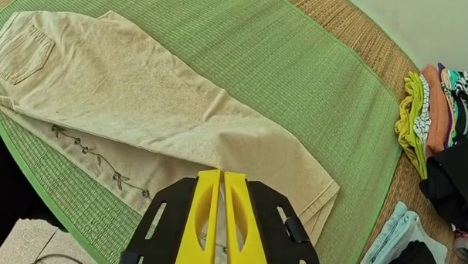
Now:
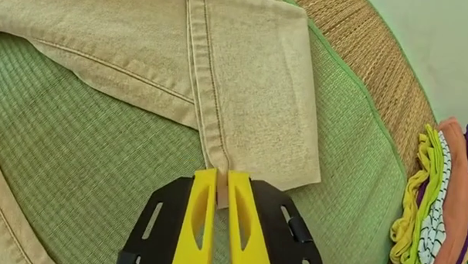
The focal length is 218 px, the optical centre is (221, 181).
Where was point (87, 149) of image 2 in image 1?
[229, 76]
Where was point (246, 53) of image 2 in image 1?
[287, 40]
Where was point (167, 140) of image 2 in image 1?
[263, 74]
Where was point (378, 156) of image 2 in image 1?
[372, 86]
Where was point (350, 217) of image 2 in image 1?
[362, 115]
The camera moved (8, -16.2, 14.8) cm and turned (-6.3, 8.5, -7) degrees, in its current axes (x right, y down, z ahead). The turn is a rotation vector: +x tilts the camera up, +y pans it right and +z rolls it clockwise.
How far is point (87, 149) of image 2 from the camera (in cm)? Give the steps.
In image 1: (229, 76)
Lens distortion: too large to triangulate
Depth by eye ≈ 13.1 cm
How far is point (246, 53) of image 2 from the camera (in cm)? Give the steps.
In image 1: (287, 40)
Lens distortion: too large to triangulate
Depth by eye ≈ 17.1 cm
